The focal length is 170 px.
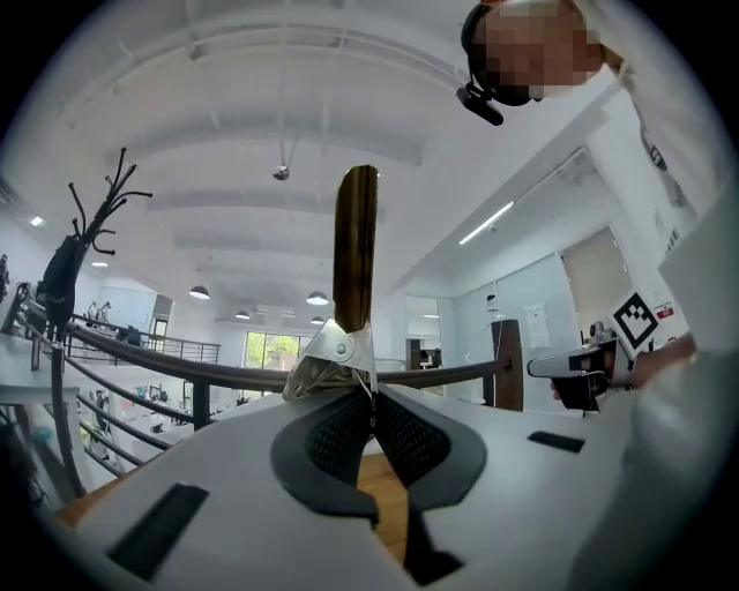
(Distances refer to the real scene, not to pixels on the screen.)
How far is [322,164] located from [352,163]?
1.541 feet

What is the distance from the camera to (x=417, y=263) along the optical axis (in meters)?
2.144

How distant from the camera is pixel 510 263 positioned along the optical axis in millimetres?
2637

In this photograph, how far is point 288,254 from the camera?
4261 mm

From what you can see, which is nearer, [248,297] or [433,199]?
[433,199]

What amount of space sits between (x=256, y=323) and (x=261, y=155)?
18.858 feet

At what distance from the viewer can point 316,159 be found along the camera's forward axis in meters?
2.181

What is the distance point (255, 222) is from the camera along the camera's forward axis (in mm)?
3244

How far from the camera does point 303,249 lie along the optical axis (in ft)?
14.036

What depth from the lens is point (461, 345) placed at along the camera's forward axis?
3.761 m

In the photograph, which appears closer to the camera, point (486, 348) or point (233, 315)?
point (486, 348)

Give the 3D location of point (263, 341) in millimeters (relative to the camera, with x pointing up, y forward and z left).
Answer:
(-1579, 5918, 4036)

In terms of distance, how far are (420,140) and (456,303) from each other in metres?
3.453

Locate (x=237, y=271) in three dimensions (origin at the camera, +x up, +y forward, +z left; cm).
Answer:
(86.4, 464.4, 415.6)

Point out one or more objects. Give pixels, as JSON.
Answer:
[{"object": "brown wooden handle", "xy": [355, 248]}]

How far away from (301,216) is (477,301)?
13.446ft

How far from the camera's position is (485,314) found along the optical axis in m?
3.230

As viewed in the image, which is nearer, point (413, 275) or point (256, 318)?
point (413, 275)
